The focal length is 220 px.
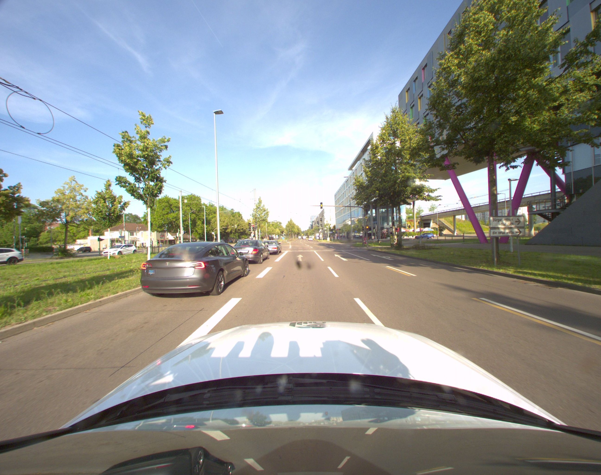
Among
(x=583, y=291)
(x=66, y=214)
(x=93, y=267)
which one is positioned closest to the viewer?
(x=583, y=291)

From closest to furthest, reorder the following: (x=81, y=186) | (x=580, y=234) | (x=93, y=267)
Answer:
(x=93, y=267)
(x=580, y=234)
(x=81, y=186)

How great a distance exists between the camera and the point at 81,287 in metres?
6.82

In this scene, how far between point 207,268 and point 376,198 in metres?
19.0

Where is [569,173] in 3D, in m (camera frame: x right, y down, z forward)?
(21.88, -5.12, 18.59)

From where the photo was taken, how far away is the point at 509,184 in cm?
1446

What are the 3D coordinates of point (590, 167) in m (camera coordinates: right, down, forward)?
(21.73, -5.13, 17.08)

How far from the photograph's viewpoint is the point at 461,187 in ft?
92.4

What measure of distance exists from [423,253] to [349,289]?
12.7m

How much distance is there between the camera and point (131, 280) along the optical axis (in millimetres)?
7583

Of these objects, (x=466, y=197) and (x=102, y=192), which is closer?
(x=102, y=192)

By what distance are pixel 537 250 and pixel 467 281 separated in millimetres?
12535

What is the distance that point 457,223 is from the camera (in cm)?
6254

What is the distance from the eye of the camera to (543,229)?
18.5m

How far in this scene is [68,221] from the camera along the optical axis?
1147 inches

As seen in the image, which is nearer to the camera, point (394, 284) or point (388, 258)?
point (394, 284)

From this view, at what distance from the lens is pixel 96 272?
36.8 feet

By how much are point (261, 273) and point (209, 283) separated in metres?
4.10

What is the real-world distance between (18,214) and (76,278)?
1010 inches

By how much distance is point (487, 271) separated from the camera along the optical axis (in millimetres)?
9010

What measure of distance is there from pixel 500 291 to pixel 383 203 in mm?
17286

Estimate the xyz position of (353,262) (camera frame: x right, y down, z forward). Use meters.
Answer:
(2.88, 1.54, 13.36)

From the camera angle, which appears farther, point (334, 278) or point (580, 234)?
point (580, 234)
